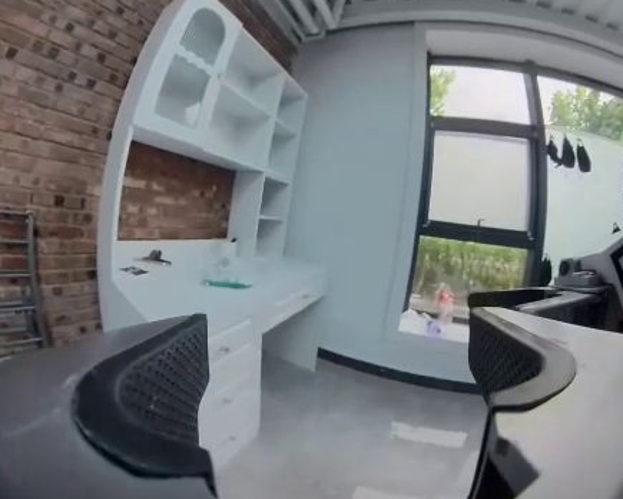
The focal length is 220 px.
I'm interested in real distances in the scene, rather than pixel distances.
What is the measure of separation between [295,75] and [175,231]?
1579 mm

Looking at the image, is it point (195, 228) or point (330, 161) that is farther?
point (330, 161)

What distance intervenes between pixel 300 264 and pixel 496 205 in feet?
4.937

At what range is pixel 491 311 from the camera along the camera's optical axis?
0.087 meters

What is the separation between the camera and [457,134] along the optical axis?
52.15 inches

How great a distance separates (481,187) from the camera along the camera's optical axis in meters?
1.300

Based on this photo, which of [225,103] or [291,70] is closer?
[225,103]

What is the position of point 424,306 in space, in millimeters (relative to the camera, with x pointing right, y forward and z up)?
(872, 1574, -471)

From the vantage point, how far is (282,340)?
5.116 feet

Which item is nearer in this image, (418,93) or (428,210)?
(418,93)

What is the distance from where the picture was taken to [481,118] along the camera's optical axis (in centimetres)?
121.3

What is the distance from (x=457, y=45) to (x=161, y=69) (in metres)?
2.096

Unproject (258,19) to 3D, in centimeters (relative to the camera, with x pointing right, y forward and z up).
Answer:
(-45.3, 104.0, 163.3)

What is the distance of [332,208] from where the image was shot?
4.753ft

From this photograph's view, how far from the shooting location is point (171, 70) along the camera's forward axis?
1.840 ft

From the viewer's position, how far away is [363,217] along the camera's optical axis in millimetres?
1379

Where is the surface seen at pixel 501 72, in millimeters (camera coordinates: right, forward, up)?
(1650, 1056, 1492)

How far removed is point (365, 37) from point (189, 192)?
5.923 feet

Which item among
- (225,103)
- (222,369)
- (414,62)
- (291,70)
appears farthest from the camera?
(291,70)

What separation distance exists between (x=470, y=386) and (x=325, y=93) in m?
2.407

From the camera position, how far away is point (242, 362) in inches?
29.67

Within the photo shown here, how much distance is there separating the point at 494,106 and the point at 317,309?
6.966 ft

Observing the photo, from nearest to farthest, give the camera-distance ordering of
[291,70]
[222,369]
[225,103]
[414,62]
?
[222,369], [225,103], [414,62], [291,70]
